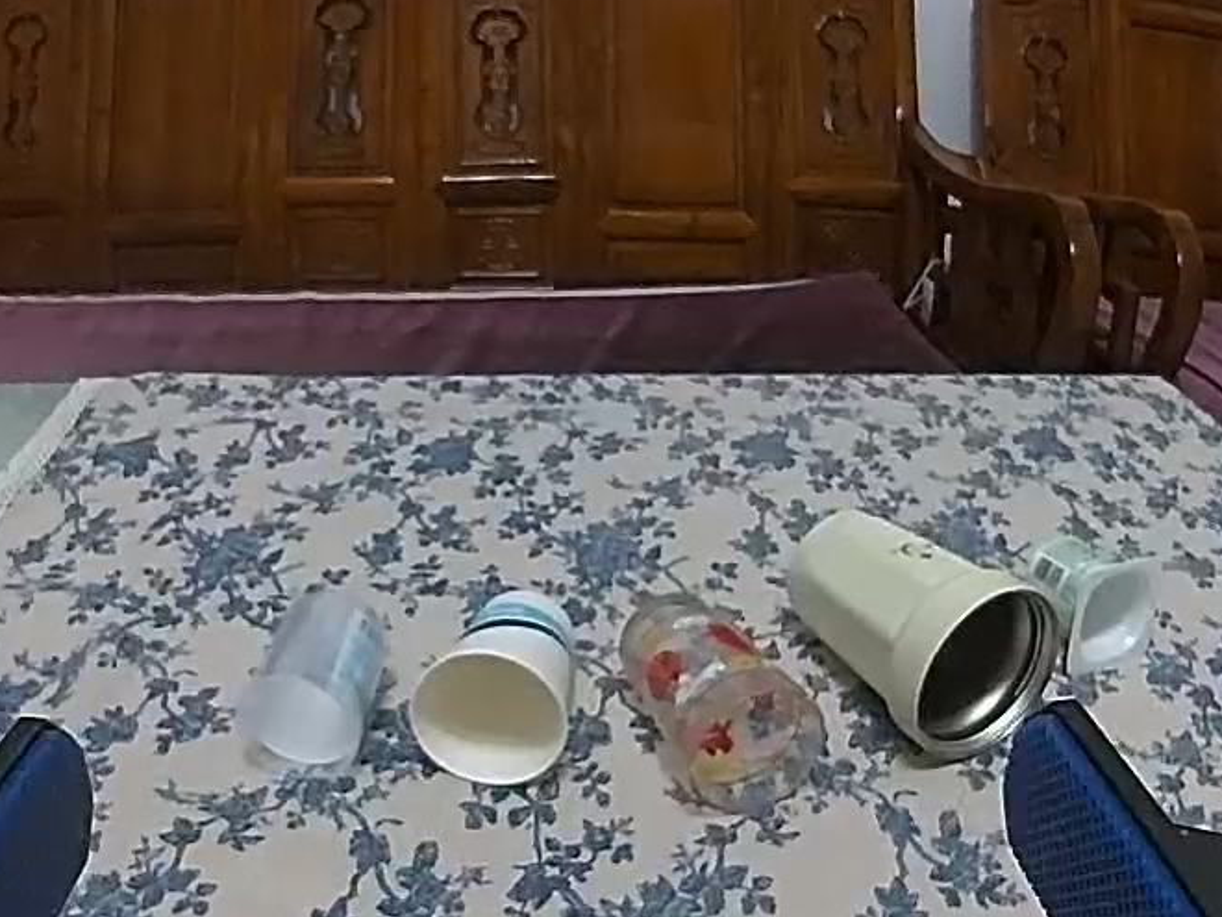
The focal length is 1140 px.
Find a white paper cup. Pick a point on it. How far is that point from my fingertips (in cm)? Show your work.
Where the fingertips would meet: at (551, 695), depth ≈ 13.1 cm
White paper cup: at (486, 708), depth ≈ 49.3 cm
Ahead = object depth - fingertip depth = 49.3 - 13.1 = 36.2 cm
Right of the fingertips ≈ -3.0 cm
Down from the fingertips ≈ 10.3 cm
Straight-line distance = √(ahead² + right² + down²) = √(36.2² + (-3.0)² + 10.3²) = 37.8 cm
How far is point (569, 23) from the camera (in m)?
1.534
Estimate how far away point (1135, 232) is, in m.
1.097
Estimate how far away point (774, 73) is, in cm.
154.6
